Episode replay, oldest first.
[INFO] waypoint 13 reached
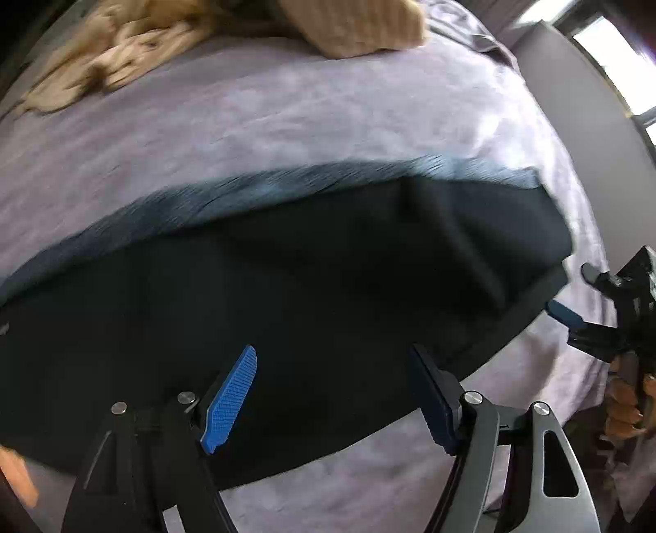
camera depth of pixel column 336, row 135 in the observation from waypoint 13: 22.0 cm
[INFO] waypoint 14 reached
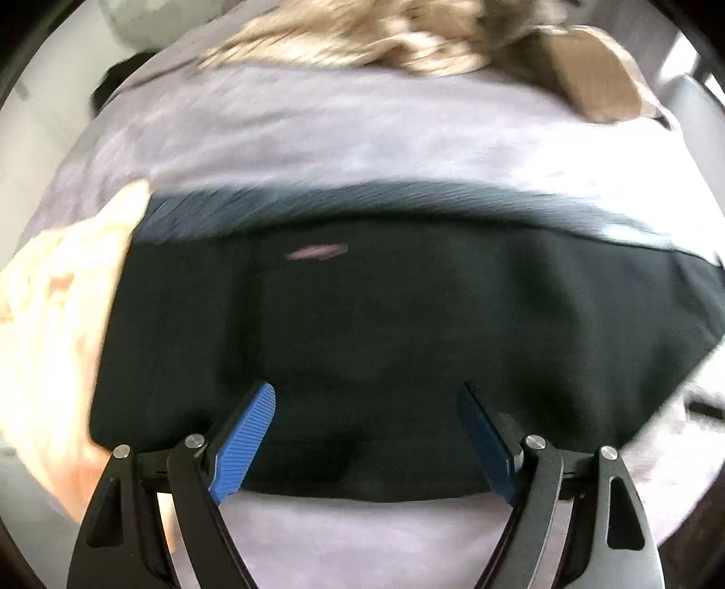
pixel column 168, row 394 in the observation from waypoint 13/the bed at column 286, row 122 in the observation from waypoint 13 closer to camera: pixel column 168, row 394 in the observation from waypoint 13
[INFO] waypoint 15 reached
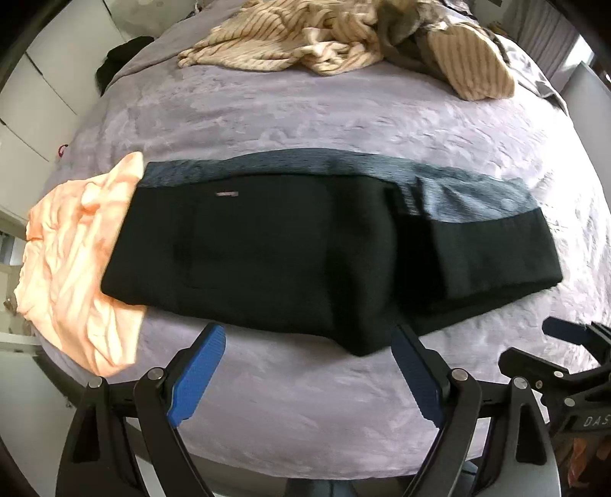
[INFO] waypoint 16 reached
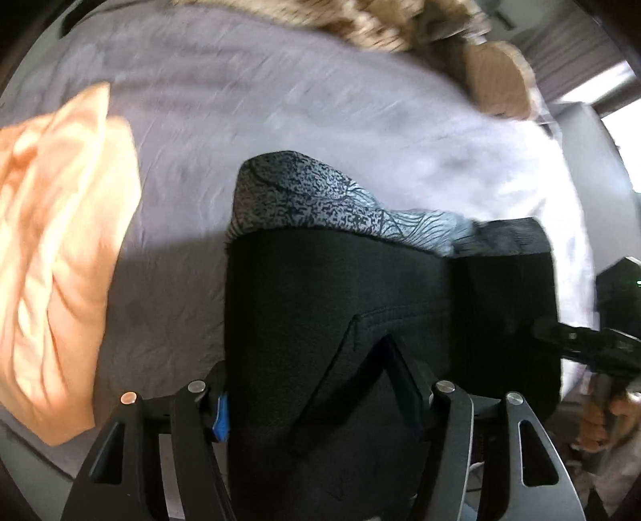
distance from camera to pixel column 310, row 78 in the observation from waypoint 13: 24.3 cm
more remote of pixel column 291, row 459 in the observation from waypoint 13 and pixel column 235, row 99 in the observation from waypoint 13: pixel column 235, row 99 in the observation from waypoint 13
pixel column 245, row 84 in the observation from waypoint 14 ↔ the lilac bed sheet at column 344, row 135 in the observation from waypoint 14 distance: 21.6 cm
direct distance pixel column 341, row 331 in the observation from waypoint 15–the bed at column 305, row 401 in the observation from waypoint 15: 8.3 cm
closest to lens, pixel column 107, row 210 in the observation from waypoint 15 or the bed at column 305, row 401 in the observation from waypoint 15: the bed at column 305, row 401 in the observation from waypoint 15
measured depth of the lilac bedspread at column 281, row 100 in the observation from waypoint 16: 19.1 cm
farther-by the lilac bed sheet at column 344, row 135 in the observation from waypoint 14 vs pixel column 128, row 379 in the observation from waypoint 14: 7.2 cm
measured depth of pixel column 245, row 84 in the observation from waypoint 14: 26.1 cm
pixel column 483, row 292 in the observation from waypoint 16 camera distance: 15.7 cm
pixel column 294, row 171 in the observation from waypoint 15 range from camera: 24.1 cm
